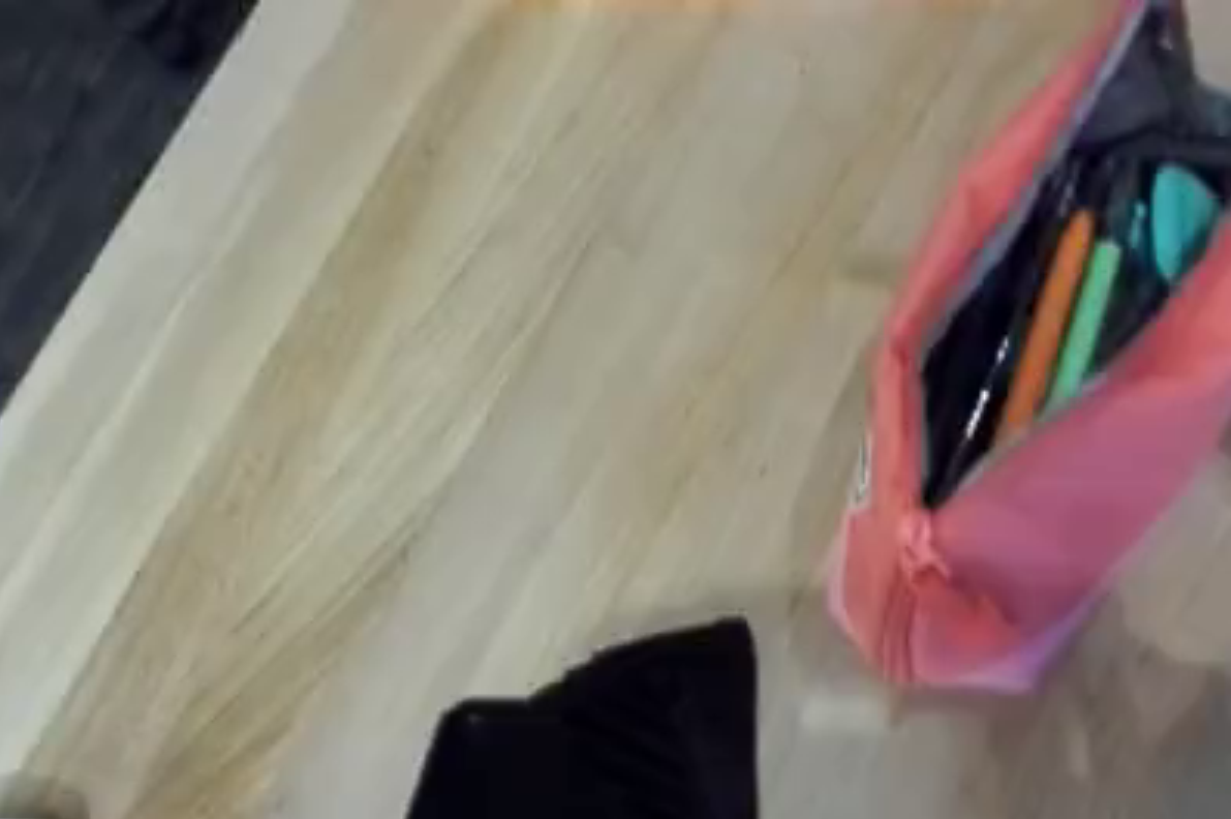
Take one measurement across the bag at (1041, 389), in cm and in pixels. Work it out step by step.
Physical size ≈ 22.1 cm
Opposite edges: (881, 669), (1213, 91)
Size in pixels = √((1213 - 881)² + (669 - 91)²) = 667 px
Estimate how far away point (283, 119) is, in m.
0.455
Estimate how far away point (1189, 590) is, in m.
0.388
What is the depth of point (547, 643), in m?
0.409
